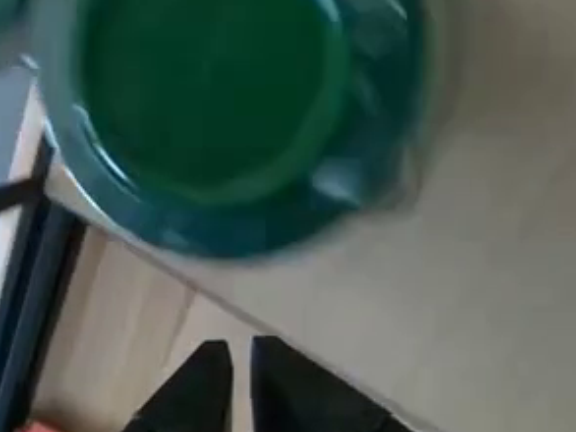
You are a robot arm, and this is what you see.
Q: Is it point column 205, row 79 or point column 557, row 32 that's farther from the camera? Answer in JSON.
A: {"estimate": "point column 557, row 32"}
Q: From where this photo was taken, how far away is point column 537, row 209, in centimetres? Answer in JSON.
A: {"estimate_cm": 16.1}
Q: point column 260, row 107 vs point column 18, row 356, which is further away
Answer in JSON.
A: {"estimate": "point column 18, row 356"}
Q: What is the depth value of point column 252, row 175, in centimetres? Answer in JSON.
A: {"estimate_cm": 7.2}
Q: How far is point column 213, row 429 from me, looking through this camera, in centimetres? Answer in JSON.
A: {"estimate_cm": 6.9}
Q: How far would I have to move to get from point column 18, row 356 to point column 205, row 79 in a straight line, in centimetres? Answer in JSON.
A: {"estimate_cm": 22.7}
